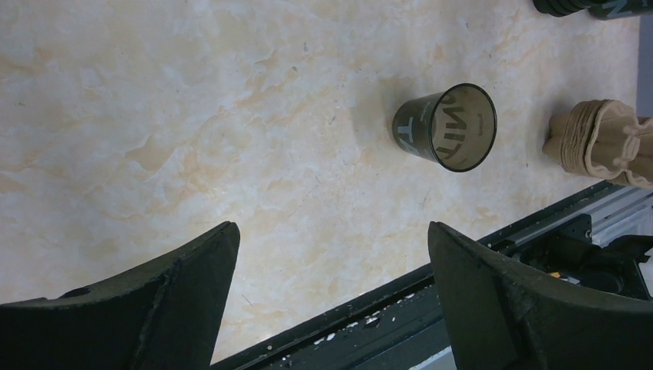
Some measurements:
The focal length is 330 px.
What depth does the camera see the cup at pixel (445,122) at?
40.8 cm
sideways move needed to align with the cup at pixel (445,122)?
right by 13.9 cm
